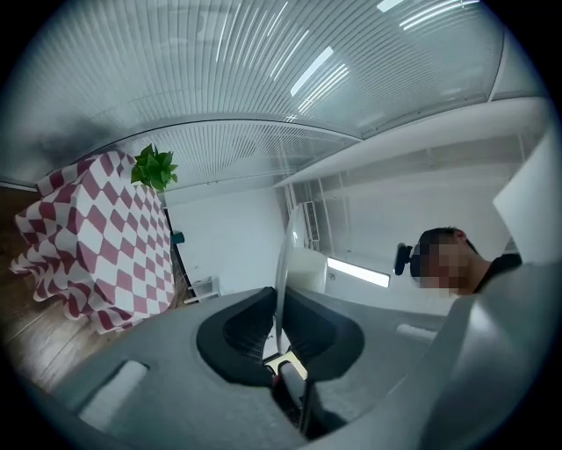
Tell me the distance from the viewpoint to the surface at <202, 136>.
Its depth is about 0.558m.
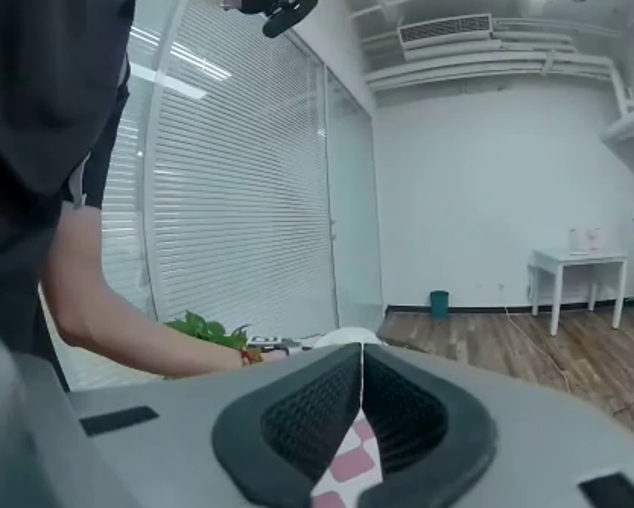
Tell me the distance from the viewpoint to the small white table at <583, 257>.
Its depth is about 1.175m.
